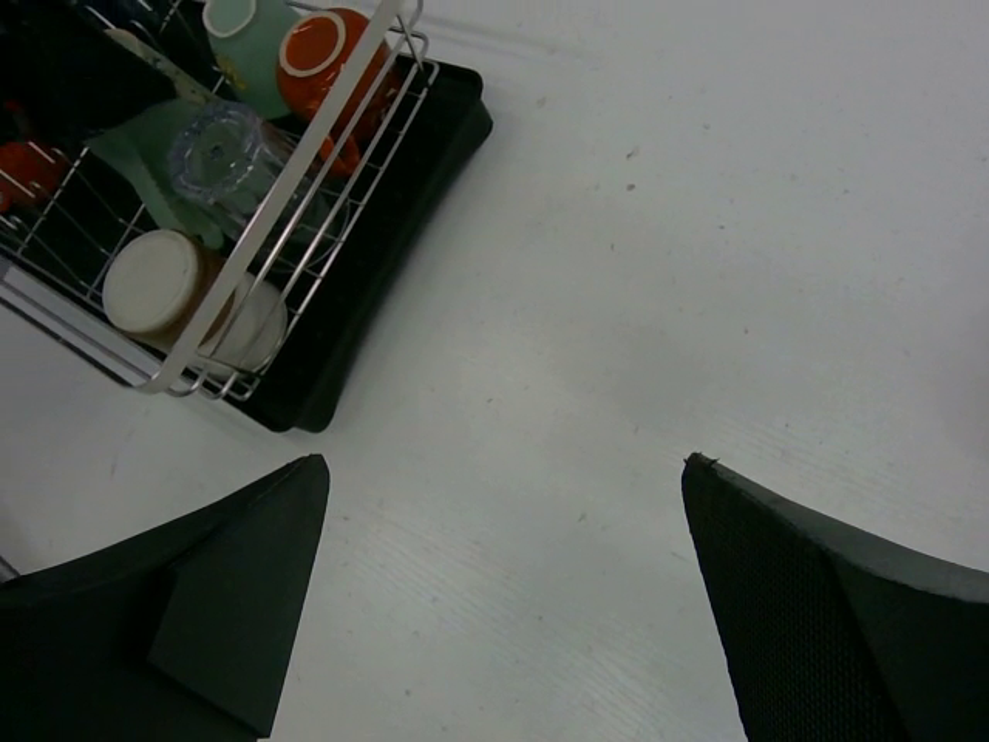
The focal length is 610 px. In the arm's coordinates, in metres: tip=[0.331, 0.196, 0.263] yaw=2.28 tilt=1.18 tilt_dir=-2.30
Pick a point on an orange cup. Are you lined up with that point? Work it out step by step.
Orange cup: pixel (317, 45)
Going straight down, the gripper lands at: (626, 518)
Error right in the image ≈ -0.165 m
Error up in the image ≈ 0.291 m
Image right, in the arm's axes = (cos(yaw), sin(yaw)) = (cos(2.28), sin(2.28)) = (-0.651, 0.759)
Image up, in the arm's axes = (-sin(yaw), cos(yaw)) = (-0.759, -0.651)
Move = error right × image right + error up × image up = -0.165 × (-0.651, 0.759) + 0.291 × (-0.759, -0.651) = (-0.113, -0.315) m
Goal = tip + move = (0.331, 0.196) + (-0.113, -0.315) = (0.218, -0.119) m
Length of the move = √((-0.113)² + (-0.315)²) = 0.335 m
Lined up (within 0.02 m)? 0.335 ≥ 0.02, so no
